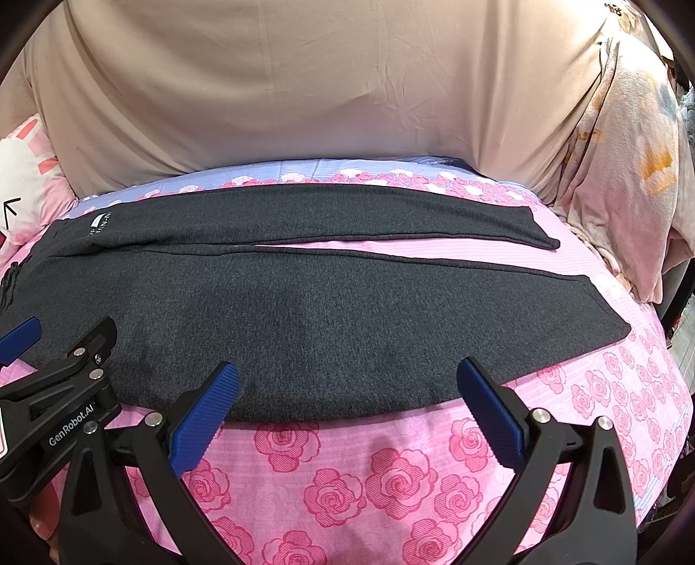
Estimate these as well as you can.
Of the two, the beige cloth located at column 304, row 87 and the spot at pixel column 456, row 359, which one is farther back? the beige cloth located at column 304, row 87
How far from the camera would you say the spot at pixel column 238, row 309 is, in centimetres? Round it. 18 centimetres
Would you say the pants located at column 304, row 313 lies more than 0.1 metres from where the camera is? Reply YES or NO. YES
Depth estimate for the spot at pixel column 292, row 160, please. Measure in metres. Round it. 0.47 metres
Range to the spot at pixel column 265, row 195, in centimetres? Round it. 33 centimetres
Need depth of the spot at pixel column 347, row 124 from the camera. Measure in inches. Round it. 16 inches
